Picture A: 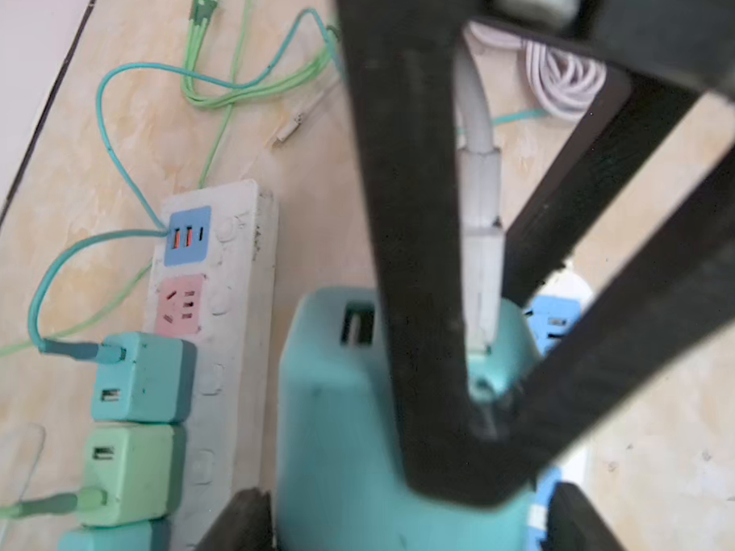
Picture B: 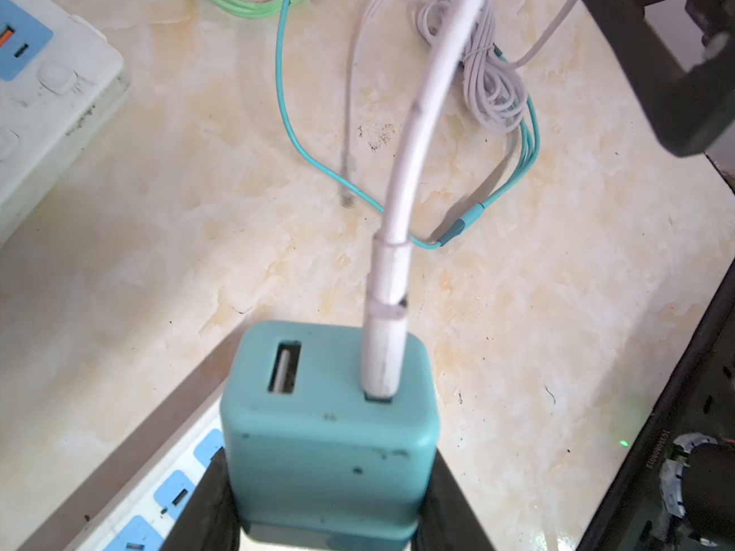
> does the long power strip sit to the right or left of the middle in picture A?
Left
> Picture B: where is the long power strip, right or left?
Left
